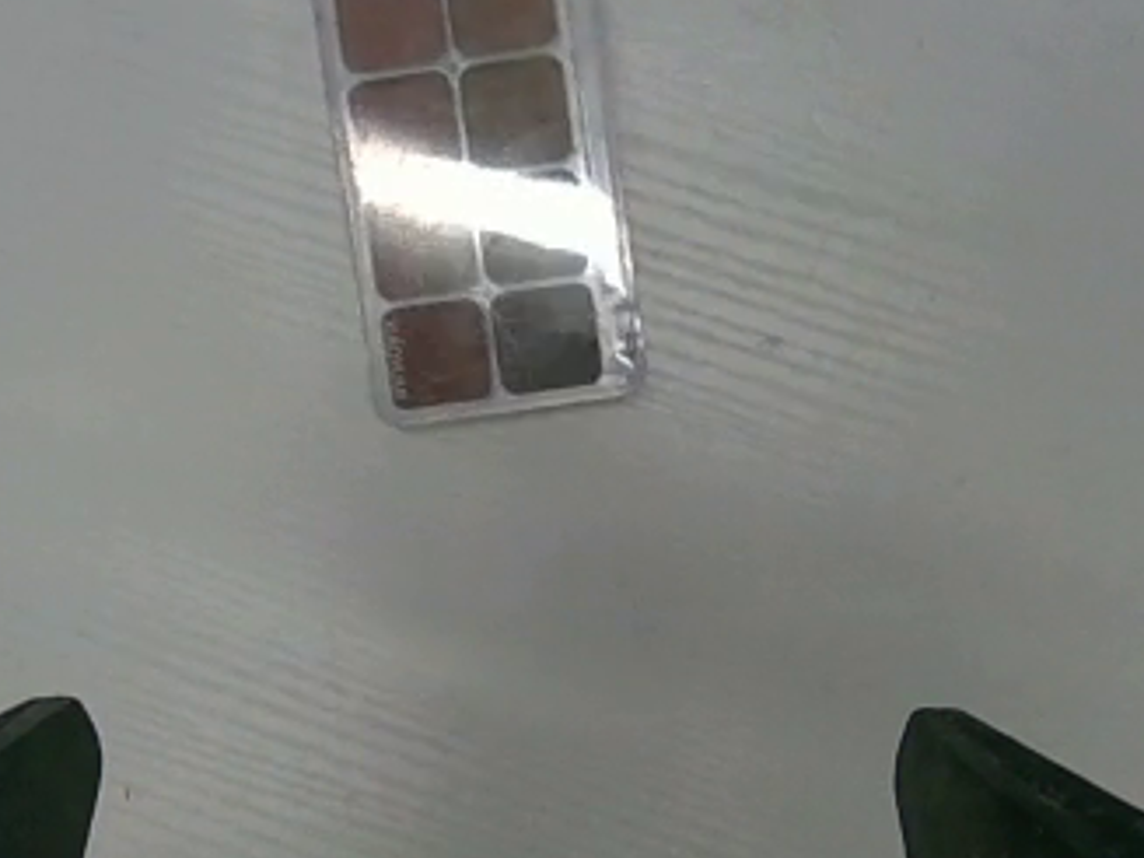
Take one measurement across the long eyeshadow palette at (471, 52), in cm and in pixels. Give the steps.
True size ≈ 5.0 cm
Edges: (327, 73), (594, 36)
Size in the image = √((594 − 327)² + (73 − 36)²) = 270 px
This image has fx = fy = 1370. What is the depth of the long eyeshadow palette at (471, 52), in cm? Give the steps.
Depth = focal length × true size ÷ size in the image = 1370 × 5.0 ÷ 270 = 25.4 cm
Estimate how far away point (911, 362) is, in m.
0.259
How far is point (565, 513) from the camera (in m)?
0.265
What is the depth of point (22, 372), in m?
0.265
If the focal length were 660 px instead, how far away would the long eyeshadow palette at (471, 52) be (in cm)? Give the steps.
Depth = focal length × true size ÷ size in the image = 660 × 5.0 ÷ 270 = 12.2 cm
